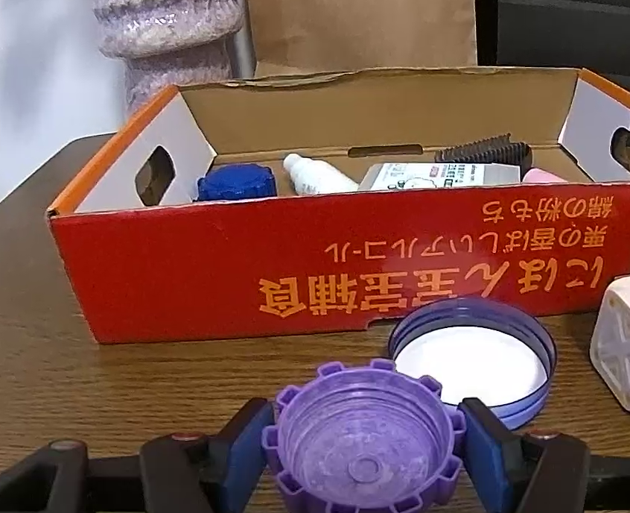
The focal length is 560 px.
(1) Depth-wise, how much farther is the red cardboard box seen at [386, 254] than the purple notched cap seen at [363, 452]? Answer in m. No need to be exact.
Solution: Approximately 0.09 metres
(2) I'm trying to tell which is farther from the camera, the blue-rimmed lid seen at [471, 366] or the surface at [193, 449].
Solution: The blue-rimmed lid seen at [471, 366]
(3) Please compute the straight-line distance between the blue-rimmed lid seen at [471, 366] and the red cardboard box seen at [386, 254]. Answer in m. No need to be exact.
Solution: Approximately 0.06 metres
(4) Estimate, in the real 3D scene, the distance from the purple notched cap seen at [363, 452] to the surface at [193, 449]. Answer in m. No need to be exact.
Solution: Approximately 0.05 metres
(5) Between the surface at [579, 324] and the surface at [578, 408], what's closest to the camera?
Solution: The surface at [578, 408]
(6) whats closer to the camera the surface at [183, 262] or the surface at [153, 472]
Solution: The surface at [153, 472]
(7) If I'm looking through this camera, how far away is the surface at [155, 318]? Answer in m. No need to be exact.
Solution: Approximately 0.24 metres
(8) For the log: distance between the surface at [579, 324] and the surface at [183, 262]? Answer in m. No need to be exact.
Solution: Approximately 0.18 metres
